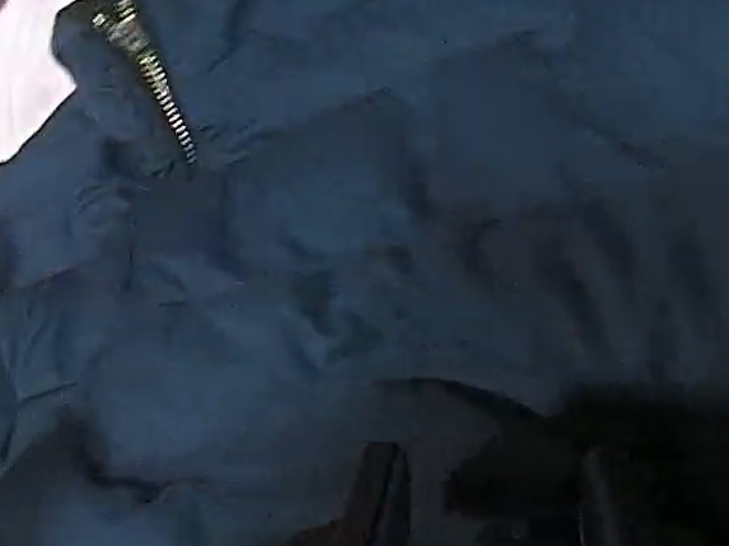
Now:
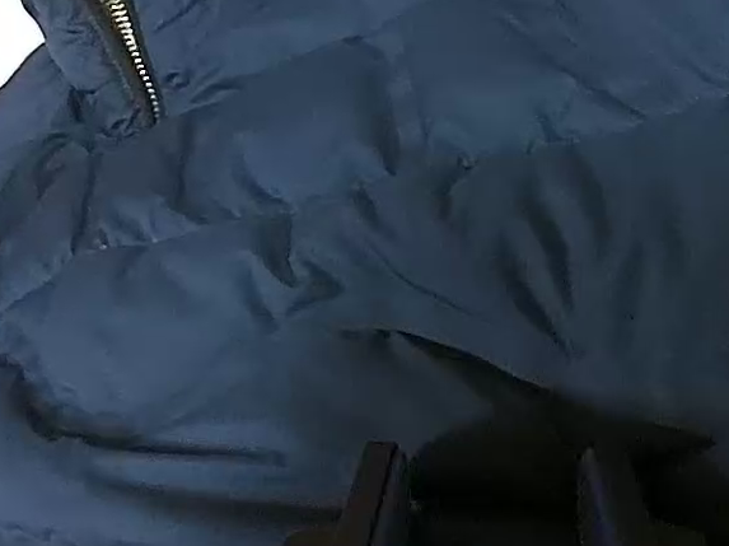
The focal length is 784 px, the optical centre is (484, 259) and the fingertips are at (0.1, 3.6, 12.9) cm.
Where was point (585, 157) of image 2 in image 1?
[611, 209]
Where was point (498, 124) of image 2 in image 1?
[525, 177]
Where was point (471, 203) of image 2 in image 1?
[501, 255]
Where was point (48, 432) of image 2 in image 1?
[99, 480]
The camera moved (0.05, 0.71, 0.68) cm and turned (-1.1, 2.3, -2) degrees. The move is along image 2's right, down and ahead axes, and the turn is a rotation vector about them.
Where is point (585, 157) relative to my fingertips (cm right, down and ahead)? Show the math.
Same point in image 1: (611, 209)
Lens distortion: small
Corrected for the turn = (611, 209) rotated by (1.1, -2.3, 2) degrees = (581, 198)
Disparity in y = 198 - 157 = 41 px
Pixels from centre = 198 - 259 = -61 px
Depth = (focal length * move down - pixels from centre * move ahead) / disparity = (784 * 0.71 - (-61) * 0.68) / 41 = (556.64 - (-41.48)) / 41 = 598.12 / 41 = 14.6 cm
Right of the camera = (x - centre x) * depth / focal length = (585 - 484) * 14.6 / 784 = 1.9 cm
Down from the camera = (y - centre y) * depth / focal length = (157 - 259) * 14.6 / 784 = -1.9 cm
Offset = (right, down, depth) - fingertips = (1.9, -1.9, 14.6) - (0.1, 3.6, 12.9) = (1.8, -5.5, 1.7) cm
Would closing now pinch that exact spot? no
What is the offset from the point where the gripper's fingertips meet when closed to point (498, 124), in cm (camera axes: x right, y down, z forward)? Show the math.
Same point in image 1: (525, 177)
Lens distortion: small
Corrected for the turn = (525, 177) rotated by (1.1, -2.3, 2) degrees = (497, 163)
Disparity in y = 163 - 124 = 39 px
Pixels from centre = 163 - 259 = -96 px
Depth = (focal length * move down - pixels from centre * move ahead) / disparity = (784 * 0.71 - (-96) * 0.68) / 39 = (556.64 - (-65.28)) / 39 = 621.92 / 39 = 15.9 cm
Right of the camera = (x - centre x) * depth / focal length = (498 - 484) * 15.9 / 784 = 0.3 cm
Down from the camera = (y - centre y) * depth / focal length = (124 - 259) * 15.9 / 784 = -2.7 cm
Offset = (right, down, depth) - fingertips = (0.3, -2.7, 15.9) - (0.1, 3.6, 12.9) = (0.2, -6.3, 3.0) cm
Would closing now pinch that exact spot? no
